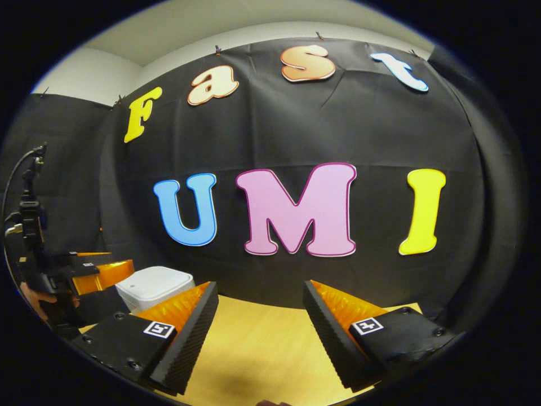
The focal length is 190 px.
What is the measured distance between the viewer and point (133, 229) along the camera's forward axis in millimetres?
860

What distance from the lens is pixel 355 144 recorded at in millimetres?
492

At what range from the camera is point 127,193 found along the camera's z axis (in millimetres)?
809

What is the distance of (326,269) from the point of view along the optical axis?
57.0 cm

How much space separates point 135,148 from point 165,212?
441 millimetres

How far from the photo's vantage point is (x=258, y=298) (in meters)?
0.685

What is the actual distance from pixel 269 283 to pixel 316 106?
29.48 inches

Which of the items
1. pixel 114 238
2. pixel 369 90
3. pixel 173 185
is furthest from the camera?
pixel 114 238

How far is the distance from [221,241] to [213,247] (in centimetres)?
6.1

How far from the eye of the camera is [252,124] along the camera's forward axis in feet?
1.874

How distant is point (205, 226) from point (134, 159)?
1.948 feet

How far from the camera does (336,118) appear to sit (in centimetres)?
50.1

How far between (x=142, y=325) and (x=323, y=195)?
536 millimetres

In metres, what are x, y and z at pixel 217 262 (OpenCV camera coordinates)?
(-0.217, 0.282, 0.700)

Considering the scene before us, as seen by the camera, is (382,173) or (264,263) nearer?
(382,173)

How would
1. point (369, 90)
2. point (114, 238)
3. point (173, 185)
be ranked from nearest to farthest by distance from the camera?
point (369, 90) → point (173, 185) → point (114, 238)

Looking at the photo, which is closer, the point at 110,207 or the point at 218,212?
the point at 218,212

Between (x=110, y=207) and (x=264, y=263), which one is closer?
(x=264, y=263)

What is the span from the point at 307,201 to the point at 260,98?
17.31 inches

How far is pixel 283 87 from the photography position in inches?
20.94

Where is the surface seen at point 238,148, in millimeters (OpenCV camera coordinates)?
(-107, -216, 596)

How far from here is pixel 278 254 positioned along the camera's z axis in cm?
61.0

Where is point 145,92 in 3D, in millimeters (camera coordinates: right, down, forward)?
(-658, -695, 629)
